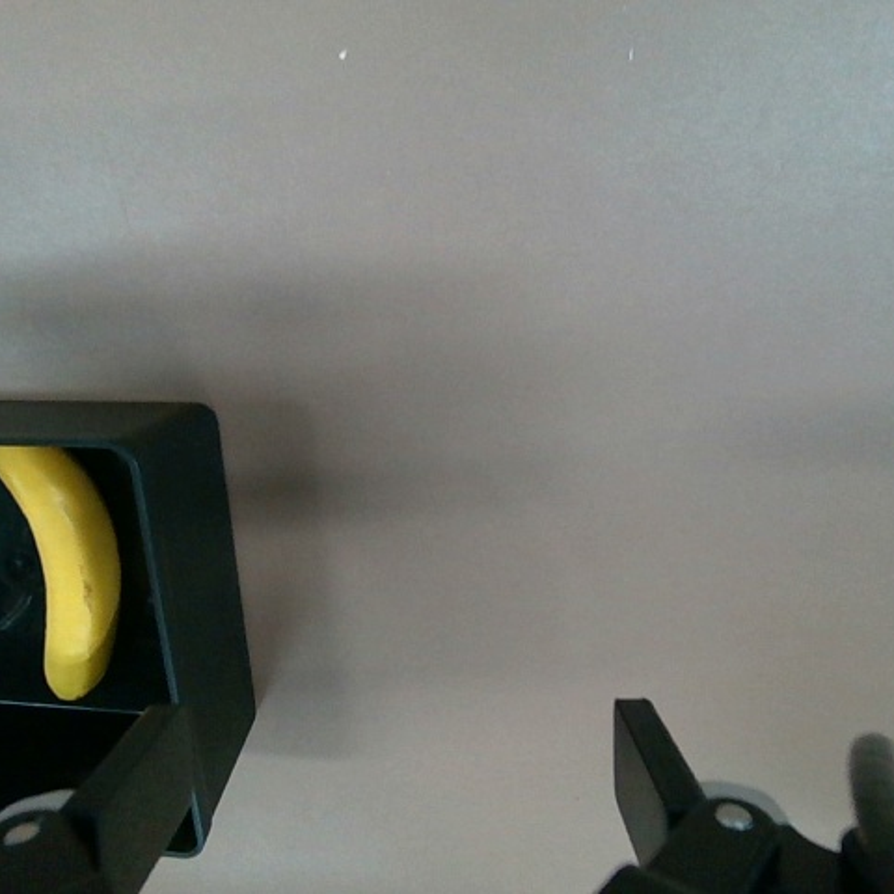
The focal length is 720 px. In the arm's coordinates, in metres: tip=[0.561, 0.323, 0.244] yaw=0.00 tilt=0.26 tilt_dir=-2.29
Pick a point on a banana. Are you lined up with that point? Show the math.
Banana: pixel (54, 492)
Spot straight below the gripper: (501, 424)
Gap right in the picture ~ -0.245 m
Gap up in the picture ~ -0.036 m
Picture right, in the arm's axes = (cos(yaw), sin(yaw)) = (cos(0.00), sin(0.00)) = (1.000, 0.000)
Picture up, in the arm's axes = (-sin(yaw), cos(yaw)) = (0.000, 1.000)
Move = gap right * picture right + gap up * picture up = -0.245 * (1.000, 0.000) + (-0.036) * (0.000, 1.000) = (-0.245, -0.036) m
New position = tip + move = (0.561, 0.323) + (-0.245, -0.036) = (0.316, 0.287) m
Length of the move = sqrt((-0.245)**2 + (-0.036)**2) = 0.248 m
Lined up (within 0.02 m)? 0.248 >= 0.02, so no
